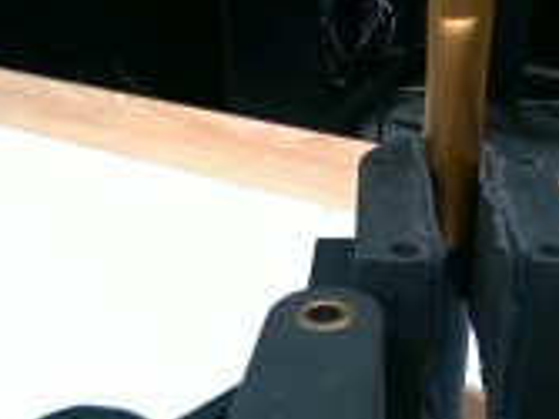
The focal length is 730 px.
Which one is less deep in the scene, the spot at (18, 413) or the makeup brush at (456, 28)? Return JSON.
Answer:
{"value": "makeup brush at (456, 28)"}
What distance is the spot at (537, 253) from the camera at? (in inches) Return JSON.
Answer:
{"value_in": 2.9}
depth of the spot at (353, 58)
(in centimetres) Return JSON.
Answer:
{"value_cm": 183.3}
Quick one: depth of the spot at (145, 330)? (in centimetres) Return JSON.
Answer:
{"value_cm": 30.9}
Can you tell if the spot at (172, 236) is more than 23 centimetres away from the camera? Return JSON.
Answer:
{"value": true}
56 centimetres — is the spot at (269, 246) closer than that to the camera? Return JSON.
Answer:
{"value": true}
